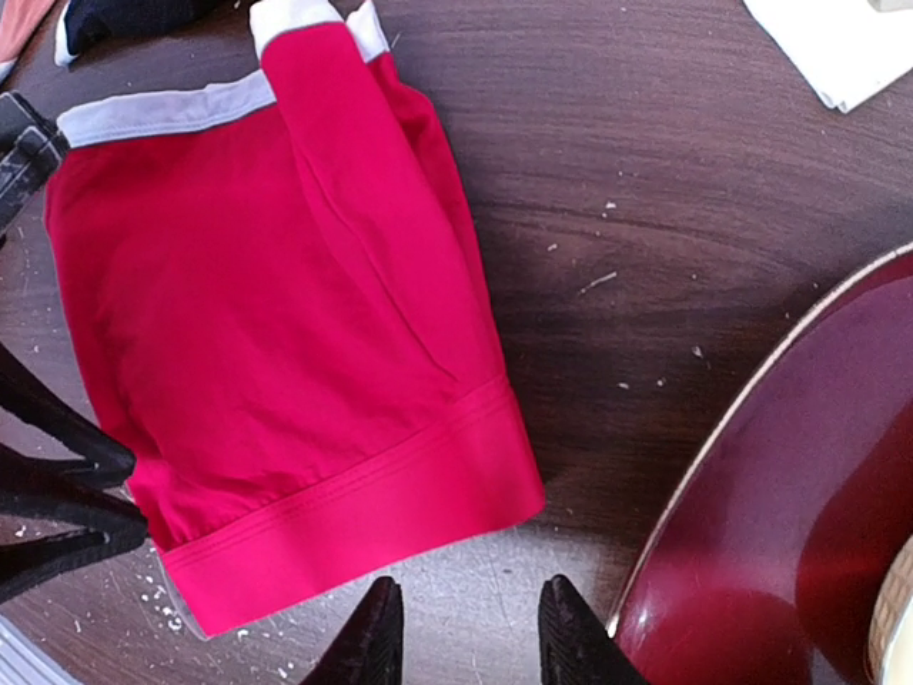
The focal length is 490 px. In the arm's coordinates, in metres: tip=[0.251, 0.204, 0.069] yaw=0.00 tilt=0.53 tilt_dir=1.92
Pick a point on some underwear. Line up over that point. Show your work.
Underwear: pixel (274, 291)
Going straight down, the gripper lands at: (500, 535)
Error right in the picture: about -0.078 m
Error up in the picture: about 0.078 m
Picture right, in the arm's axes = (cos(yaw), sin(yaw)) = (cos(0.00), sin(0.00)) = (1.000, 0.000)
Picture up, in the arm's axes = (-sin(yaw), cos(yaw)) = (0.000, 1.000)
Move = error right * picture right + error up * picture up = -0.078 * (1.000, 0.000) + 0.078 * (0.000, 1.000) = (-0.078, 0.078) m
Goal = tip + move = (0.251, 0.204) + (-0.078, 0.078) = (0.173, 0.282) m
Length of the move = sqrt((-0.078)^2 + 0.078^2) = 0.110 m
Lined up before the move (within 0.02 m)? 0.110 >= 0.02, so no
